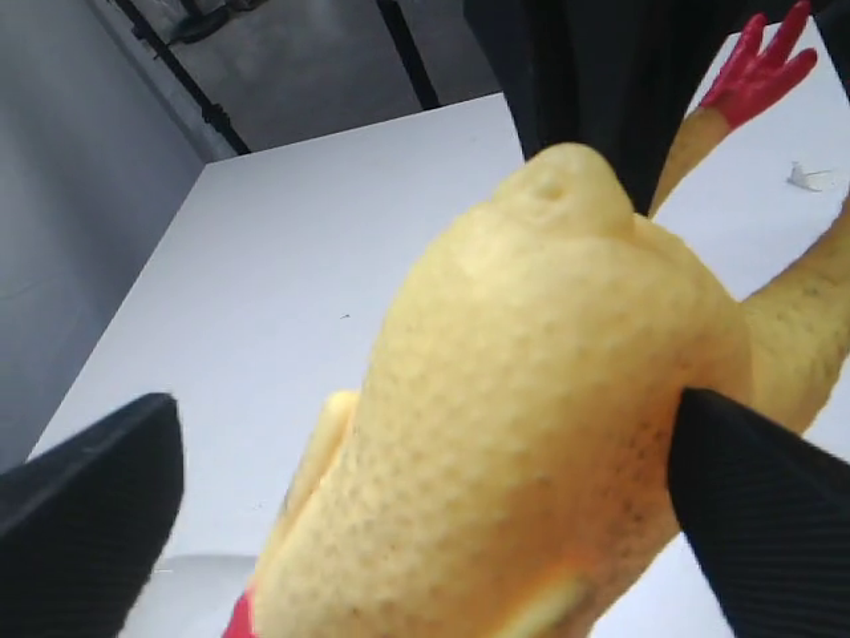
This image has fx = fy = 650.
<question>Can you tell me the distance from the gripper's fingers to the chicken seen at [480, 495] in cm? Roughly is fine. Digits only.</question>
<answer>3</answer>
